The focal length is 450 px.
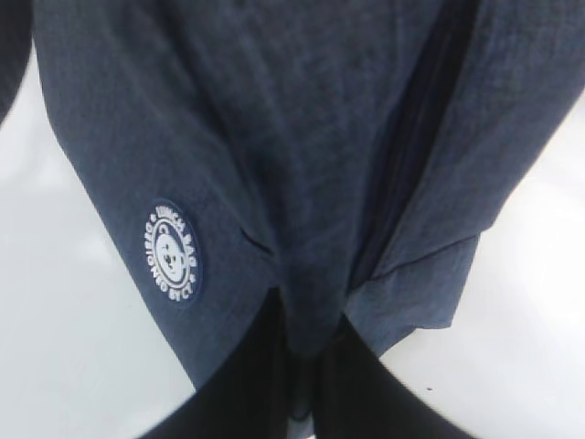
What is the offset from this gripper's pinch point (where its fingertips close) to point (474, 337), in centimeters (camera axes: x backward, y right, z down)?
(-10.7, 8.8, 3.1)

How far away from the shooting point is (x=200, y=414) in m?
0.066

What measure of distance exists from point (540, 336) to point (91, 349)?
0.229m

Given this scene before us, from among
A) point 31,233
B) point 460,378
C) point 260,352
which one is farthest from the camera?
point 31,233

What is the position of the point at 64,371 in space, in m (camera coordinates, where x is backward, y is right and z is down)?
(-0.234, -0.118, 0.086)

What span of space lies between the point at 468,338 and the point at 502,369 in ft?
0.065

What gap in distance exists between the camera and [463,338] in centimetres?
22.6

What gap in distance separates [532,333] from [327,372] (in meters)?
0.188

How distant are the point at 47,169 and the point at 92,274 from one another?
85 millimetres

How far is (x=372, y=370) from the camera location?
0.080 m

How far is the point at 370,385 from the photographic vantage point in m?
0.075

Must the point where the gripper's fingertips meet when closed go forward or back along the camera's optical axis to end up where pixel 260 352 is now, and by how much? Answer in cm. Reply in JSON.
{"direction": "back", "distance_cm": 3.5}

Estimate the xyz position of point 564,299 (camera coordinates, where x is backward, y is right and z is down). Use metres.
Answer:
(-0.232, 0.139, 0.048)

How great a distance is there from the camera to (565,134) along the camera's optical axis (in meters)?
0.276

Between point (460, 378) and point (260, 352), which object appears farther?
point (460, 378)

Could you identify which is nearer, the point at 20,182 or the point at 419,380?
the point at 419,380

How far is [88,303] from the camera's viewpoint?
250 millimetres

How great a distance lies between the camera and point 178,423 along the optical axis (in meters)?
0.064

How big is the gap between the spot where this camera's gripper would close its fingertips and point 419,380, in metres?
0.125

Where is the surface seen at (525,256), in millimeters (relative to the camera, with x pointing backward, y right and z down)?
(-244, 125, 28)

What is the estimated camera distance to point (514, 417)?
20.9cm

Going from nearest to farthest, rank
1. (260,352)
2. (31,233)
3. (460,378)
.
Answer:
(260,352), (460,378), (31,233)

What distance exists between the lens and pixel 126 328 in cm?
24.2

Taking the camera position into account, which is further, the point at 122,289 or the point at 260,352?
the point at 122,289

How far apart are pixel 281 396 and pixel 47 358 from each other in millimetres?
214

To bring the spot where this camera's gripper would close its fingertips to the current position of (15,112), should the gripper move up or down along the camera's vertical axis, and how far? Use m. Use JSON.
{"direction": "up", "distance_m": 0.100}

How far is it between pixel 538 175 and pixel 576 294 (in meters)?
0.071
